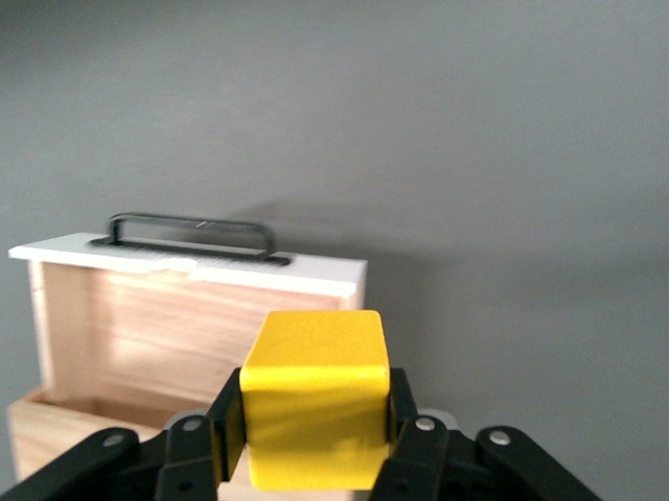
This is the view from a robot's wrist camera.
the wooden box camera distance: 18.3 inches.
